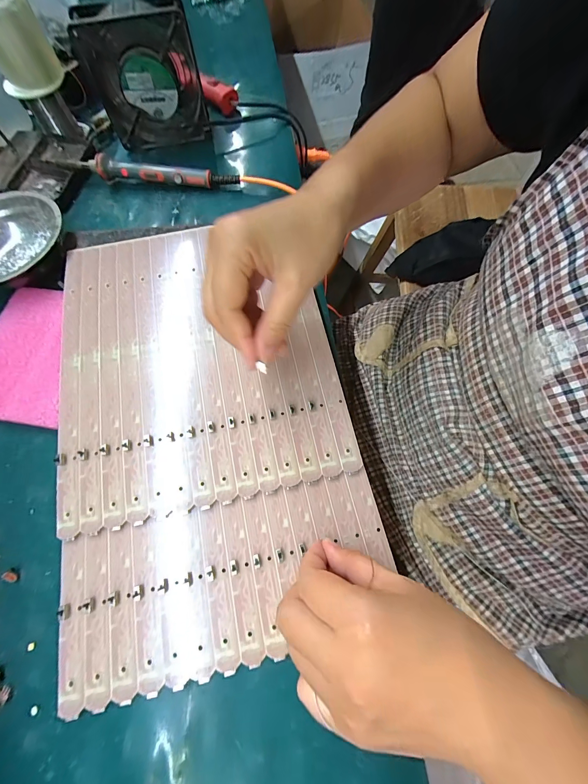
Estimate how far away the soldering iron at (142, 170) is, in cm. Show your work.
Opposite edges: (44, 160), (221, 186)
Real span across the line of sight ≈ 21.9 cm
Apparent span = √((221 - 44)² + (186 - 160)²) = 179 px
Focal length ≈ 310 px
Depth = focal length · real span / apparent span = 310 · 21.9 / 179 = 37.9 cm
